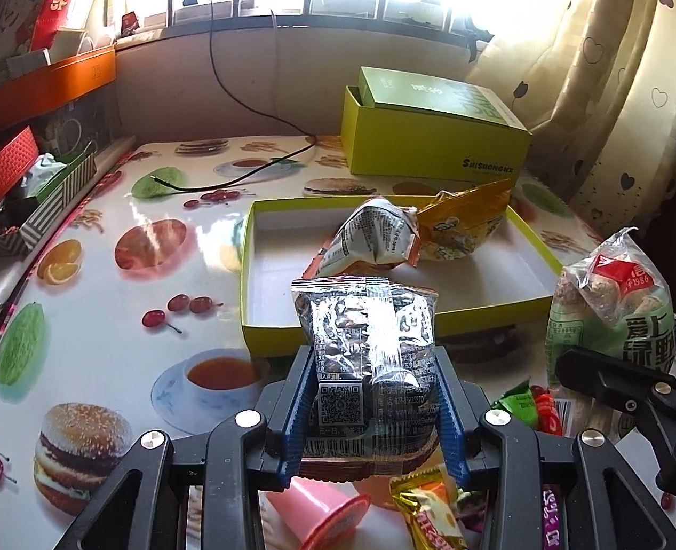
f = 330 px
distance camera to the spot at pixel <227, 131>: 606 mm
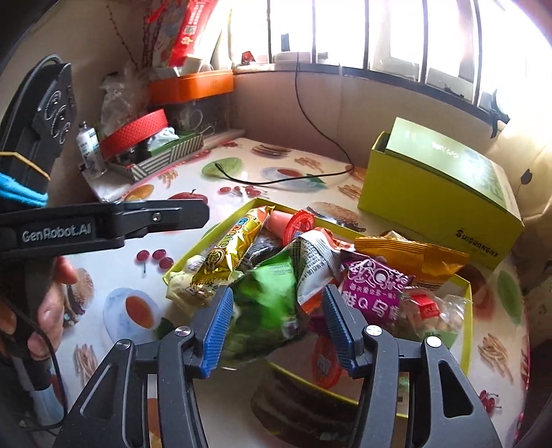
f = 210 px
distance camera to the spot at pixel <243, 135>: 652 mm
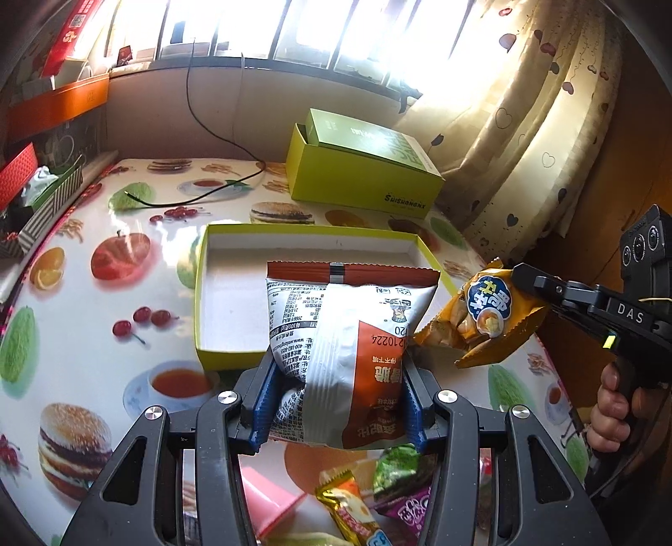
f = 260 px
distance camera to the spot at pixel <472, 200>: 660 mm
